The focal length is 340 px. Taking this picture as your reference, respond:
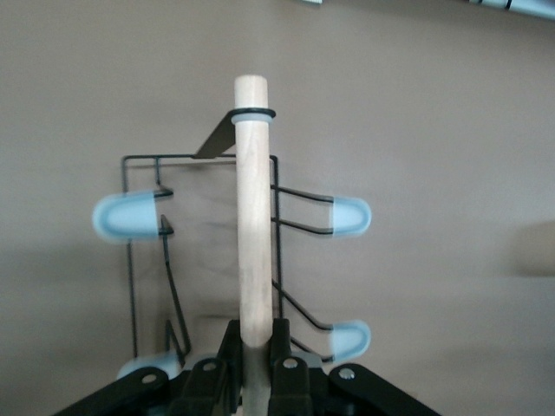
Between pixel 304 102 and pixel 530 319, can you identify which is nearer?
pixel 304 102

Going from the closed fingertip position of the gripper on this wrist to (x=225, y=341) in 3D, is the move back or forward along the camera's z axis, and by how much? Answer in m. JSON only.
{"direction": "back", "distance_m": 0.024}

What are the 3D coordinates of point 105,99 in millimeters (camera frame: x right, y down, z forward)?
(-161, -104, 308)

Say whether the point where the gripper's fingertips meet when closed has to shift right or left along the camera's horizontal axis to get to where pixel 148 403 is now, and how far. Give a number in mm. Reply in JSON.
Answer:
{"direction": "left", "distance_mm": 31}

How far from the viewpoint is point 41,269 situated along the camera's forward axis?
291 millimetres

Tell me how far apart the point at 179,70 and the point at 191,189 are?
0.116m

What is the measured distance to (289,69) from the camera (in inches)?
13.62

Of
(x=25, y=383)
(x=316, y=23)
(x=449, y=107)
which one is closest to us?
(x=25, y=383)

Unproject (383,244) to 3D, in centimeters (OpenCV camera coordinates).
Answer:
(11.1, 3.6, 36.1)

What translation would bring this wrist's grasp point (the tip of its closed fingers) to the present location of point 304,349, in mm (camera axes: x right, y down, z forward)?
(35, 75, 169)

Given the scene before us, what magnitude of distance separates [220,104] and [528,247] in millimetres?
394

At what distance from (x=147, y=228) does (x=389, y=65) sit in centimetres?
33.0

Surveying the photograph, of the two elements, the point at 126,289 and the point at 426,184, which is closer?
the point at 126,289

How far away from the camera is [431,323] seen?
0.369 m

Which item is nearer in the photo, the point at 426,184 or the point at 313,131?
the point at 313,131

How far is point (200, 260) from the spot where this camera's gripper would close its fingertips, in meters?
0.169

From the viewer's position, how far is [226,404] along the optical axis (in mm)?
118

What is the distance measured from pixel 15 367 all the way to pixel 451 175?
465 millimetres

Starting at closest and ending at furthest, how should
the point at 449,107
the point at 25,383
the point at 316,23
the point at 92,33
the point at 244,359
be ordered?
the point at 244,359
the point at 25,383
the point at 92,33
the point at 316,23
the point at 449,107

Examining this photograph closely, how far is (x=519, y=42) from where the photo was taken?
0.410 meters

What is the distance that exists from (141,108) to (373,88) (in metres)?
0.240

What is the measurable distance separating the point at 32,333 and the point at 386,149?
0.380 m

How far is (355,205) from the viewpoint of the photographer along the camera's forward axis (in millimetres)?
178

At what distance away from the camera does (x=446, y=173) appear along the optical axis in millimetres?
381

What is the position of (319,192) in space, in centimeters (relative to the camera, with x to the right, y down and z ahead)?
(4.1, -1.9, 34.8)

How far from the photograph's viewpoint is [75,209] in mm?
298

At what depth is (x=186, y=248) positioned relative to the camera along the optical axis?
317 millimetres
